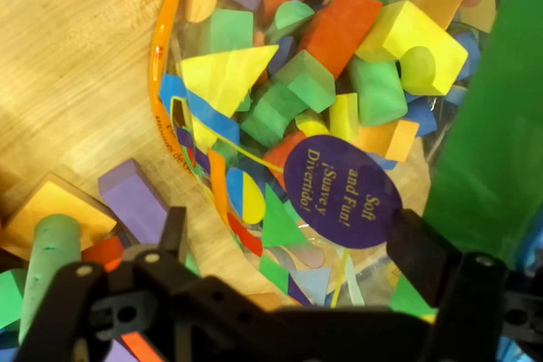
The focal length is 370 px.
Would the teal foam cylinder at (374, 76) make it through a 7 cm-wide passage?
Yep.

How far away does the yellow block at (405, 38) sit from the point where this was shot? Answer in a sentence.
The camera is 27.2 cm from the yellow block at (405, 38).

Actual length of the teal foam cylinder at (374, 76), please. Tell me briefly.
5.2 cm, roughly.

Can you tell how far the teal foam cylinder at (374, 76) is from the camera? Tell me briefly.
Around 30.7 cm.

